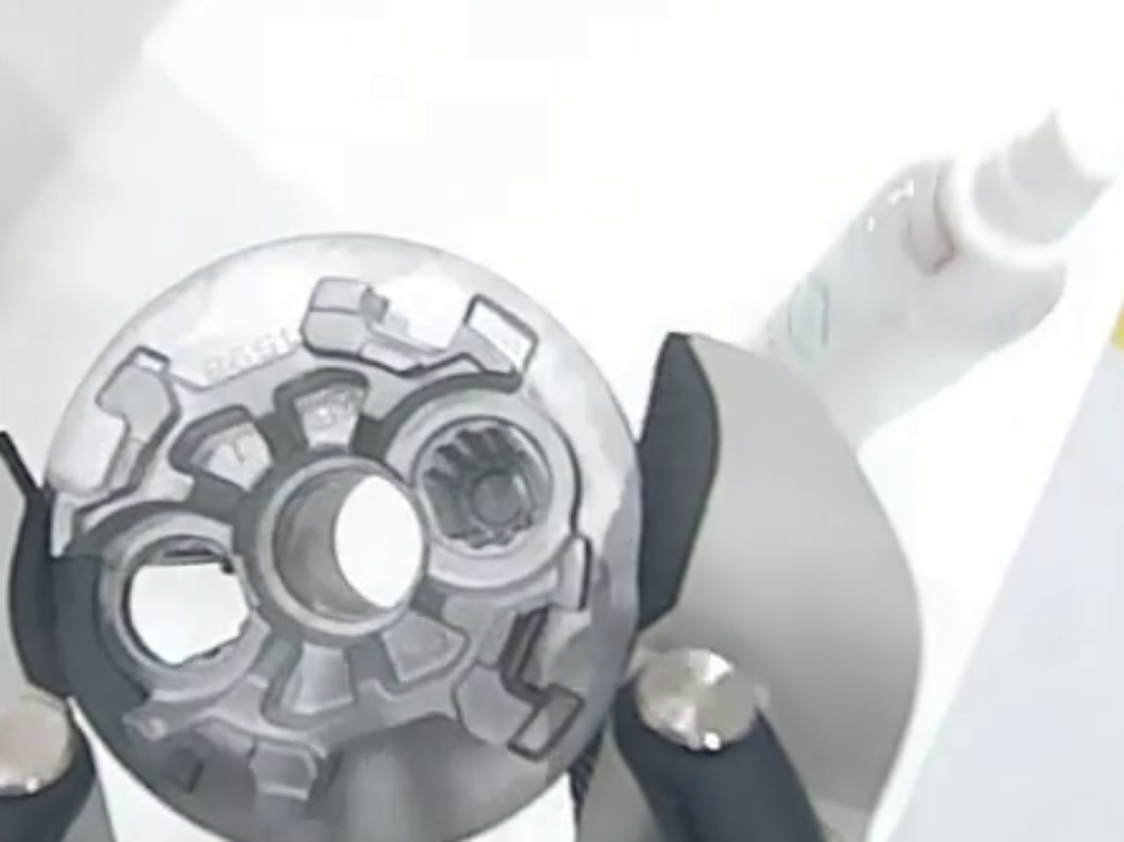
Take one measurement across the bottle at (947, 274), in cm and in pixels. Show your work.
Physical size ≈ 3.6 cm
Endpoints: (871, 199), (1013, 340)
Size in pixels = √((1013 - 871)² + (340 - 199)²) = 200 px
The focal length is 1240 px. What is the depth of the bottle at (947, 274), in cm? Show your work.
Depth = focal length × physical size / size in pixels = 1240 × 3.6 / 200 = 22.3 cm
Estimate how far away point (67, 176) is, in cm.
34.0
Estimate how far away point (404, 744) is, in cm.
11.1
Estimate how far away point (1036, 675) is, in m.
0.900
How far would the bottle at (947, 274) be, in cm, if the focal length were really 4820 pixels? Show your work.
Depth = focal length × physical size / size in pixels = 4820 × 3.6 / 200 = 86.8 cm
